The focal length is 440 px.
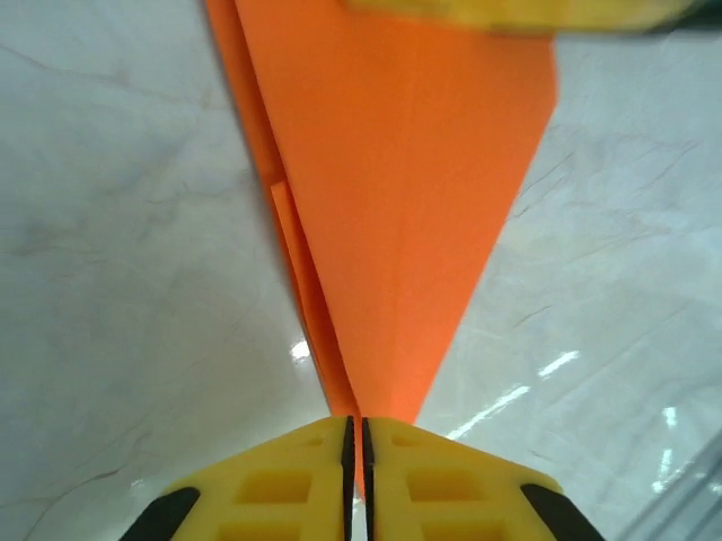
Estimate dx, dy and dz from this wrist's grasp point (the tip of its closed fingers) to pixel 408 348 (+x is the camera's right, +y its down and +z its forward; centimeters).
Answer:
(1.4, -1.4, 2.8)

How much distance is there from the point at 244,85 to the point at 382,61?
34 mm

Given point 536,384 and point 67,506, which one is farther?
point 536,384

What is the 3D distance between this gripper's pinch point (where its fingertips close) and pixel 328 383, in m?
0.021

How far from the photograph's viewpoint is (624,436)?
190mm

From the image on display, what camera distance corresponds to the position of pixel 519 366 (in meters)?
0.147

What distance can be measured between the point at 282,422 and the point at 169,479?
0.027 meters

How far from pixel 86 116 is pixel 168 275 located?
0.105 feet

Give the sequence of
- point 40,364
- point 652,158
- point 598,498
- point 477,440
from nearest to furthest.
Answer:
1. point 40,364
2. point 477,440
3. point 652,158
4. point 598,498

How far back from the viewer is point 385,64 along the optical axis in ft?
0.339

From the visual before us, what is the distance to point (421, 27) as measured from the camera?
10.6cm

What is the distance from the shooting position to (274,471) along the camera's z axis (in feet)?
0.229

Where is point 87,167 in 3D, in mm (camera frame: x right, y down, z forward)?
(-48, -19, 79)

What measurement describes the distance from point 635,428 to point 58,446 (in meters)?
0.215

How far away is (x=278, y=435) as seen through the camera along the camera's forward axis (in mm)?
107

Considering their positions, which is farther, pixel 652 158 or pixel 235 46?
pixel 652 158

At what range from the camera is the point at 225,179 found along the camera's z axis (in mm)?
91

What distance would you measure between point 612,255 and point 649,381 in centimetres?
7.1

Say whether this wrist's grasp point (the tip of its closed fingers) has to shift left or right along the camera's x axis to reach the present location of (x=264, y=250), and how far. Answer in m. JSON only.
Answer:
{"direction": "left", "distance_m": 0.021}

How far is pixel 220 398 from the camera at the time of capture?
98mm

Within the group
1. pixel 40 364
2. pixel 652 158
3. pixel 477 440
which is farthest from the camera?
pixel 652 158

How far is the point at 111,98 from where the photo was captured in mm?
79

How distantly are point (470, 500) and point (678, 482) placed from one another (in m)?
0.236

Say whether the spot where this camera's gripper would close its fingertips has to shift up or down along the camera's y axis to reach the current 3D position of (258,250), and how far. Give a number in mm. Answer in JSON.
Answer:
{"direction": "up", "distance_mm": 40}

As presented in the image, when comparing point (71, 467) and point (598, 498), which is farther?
point (598, 498)

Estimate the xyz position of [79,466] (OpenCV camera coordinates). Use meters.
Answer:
(-0.054, 0.038, 0.086)

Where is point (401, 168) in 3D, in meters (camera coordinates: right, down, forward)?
(0.012, -0.026, 0.110)
